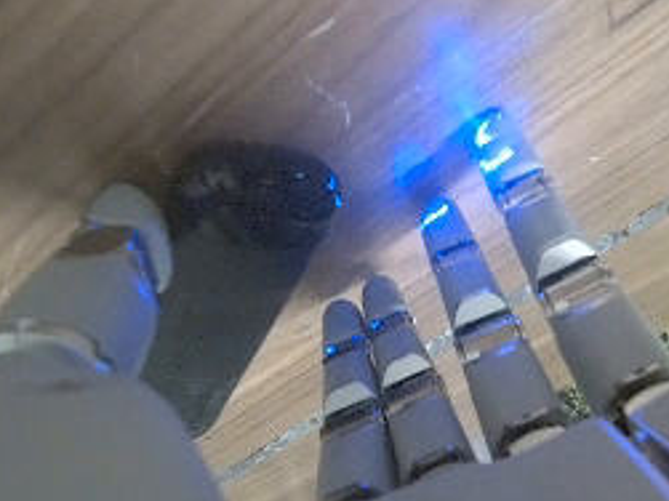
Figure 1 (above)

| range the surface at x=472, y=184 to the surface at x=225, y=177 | 0.085 m |
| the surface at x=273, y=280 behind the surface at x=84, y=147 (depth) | 0.027 m |
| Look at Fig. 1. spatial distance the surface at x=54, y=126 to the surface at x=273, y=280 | 0.058 m |
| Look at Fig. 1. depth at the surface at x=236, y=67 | 0.129 m |
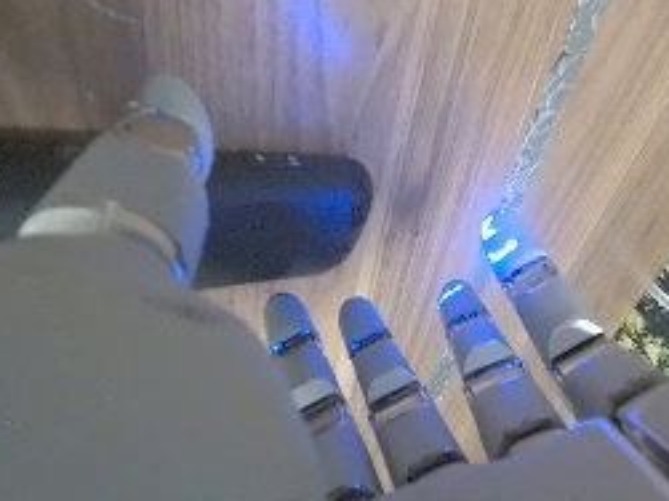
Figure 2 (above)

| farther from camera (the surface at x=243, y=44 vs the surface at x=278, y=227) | the surface at x=278, y=227 |
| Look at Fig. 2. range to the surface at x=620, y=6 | 0.223 m |
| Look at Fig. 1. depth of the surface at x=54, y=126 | 0.128 m |
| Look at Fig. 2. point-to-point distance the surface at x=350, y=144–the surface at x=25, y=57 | 0.093 m |
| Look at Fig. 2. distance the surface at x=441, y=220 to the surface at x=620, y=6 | 0.102 m |
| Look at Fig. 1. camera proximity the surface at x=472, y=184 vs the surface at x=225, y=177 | the surface at x=225, y=177 |
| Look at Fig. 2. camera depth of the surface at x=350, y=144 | 0.200 m |
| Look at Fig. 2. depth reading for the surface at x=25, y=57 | 0.138 m |
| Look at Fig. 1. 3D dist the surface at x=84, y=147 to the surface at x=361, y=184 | 0.070 m |
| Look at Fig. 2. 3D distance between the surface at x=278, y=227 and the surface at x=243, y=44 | 0.048 m |
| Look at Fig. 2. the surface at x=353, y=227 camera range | 0.204 m |
